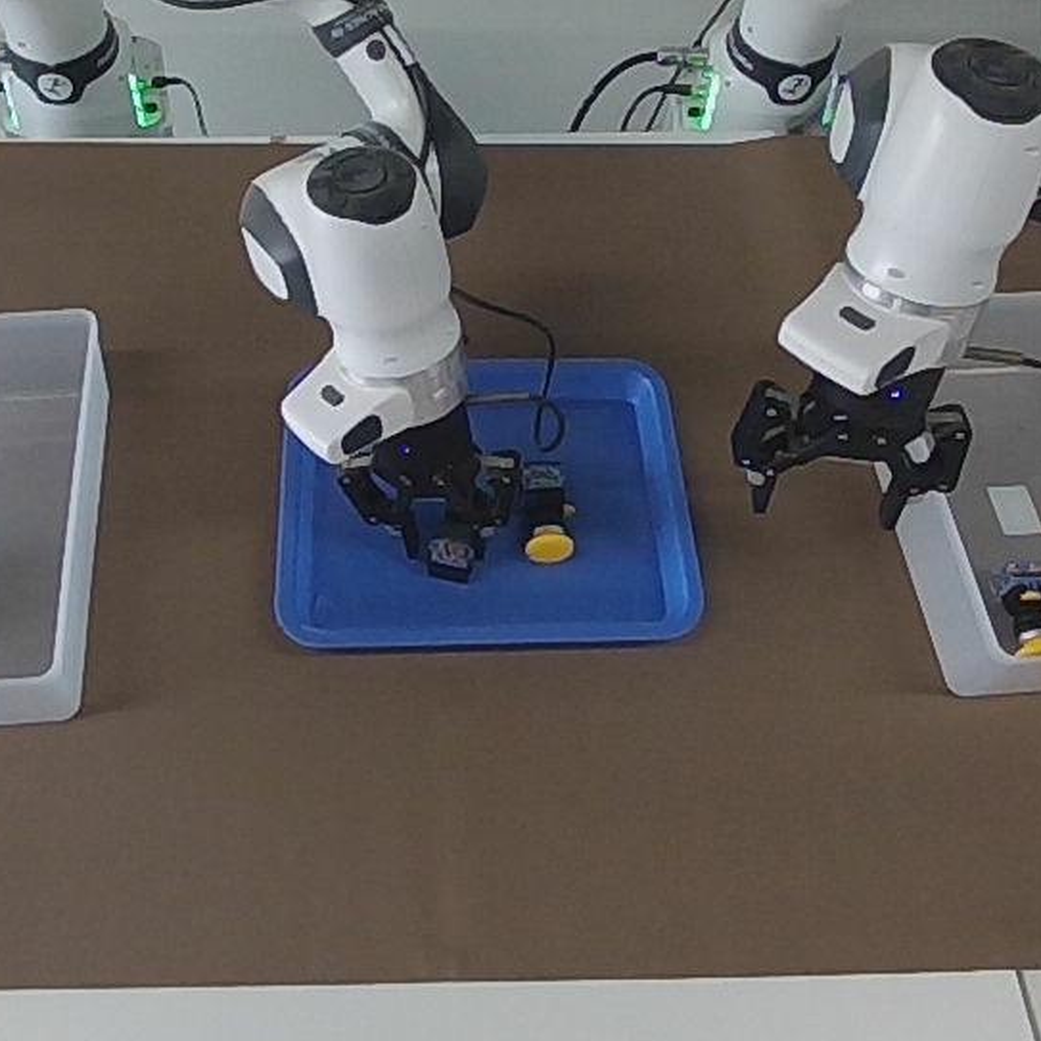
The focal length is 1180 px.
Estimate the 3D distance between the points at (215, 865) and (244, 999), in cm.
8.8
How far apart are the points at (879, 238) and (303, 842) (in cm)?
55.9
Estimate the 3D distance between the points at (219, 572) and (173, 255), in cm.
34.8
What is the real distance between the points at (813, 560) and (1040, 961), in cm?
31.3
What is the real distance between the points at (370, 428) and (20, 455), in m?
0.390
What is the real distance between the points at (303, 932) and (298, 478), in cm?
34.4
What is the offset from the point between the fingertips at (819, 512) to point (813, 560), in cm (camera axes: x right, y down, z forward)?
3.5, 5.4, 12.2
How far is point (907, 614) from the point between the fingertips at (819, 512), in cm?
16.6
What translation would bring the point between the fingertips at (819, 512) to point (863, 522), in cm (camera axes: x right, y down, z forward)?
8.4, 2.6, 14.3
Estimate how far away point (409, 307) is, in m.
0.737
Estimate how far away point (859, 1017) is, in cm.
77.4
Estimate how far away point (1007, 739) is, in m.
0.885
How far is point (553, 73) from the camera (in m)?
1.990
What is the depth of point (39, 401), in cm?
104.1
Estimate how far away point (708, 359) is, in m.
1.092
